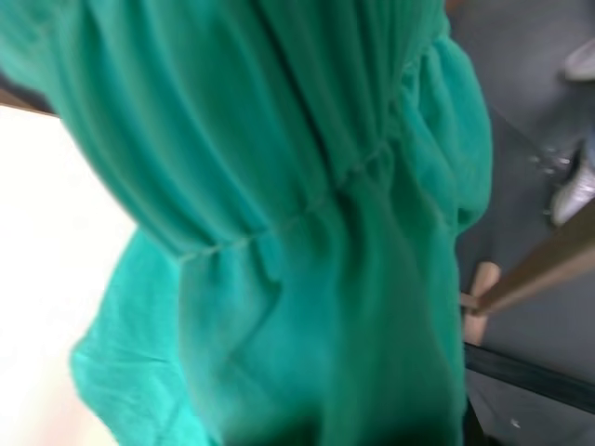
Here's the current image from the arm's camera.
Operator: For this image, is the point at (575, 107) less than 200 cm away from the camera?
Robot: Yes
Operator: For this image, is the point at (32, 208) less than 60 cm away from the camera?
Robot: Yes
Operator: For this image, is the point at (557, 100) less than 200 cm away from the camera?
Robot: Yes
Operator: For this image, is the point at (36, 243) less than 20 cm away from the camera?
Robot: No
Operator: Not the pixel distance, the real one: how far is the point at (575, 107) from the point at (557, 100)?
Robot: Approx. 4.5 cm
